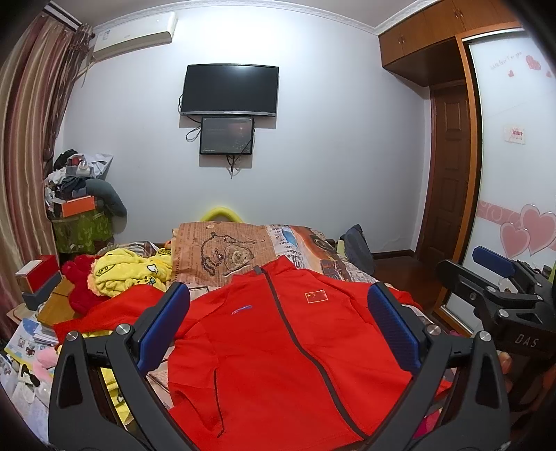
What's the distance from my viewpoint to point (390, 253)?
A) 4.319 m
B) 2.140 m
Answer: B
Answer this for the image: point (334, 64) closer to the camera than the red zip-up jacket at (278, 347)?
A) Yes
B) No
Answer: B
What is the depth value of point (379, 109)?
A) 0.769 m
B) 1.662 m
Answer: B
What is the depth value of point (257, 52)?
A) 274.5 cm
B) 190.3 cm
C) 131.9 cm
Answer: C
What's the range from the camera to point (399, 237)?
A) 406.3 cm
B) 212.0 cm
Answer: B
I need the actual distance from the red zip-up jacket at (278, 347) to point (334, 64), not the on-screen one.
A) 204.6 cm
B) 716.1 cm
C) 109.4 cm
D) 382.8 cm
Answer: A
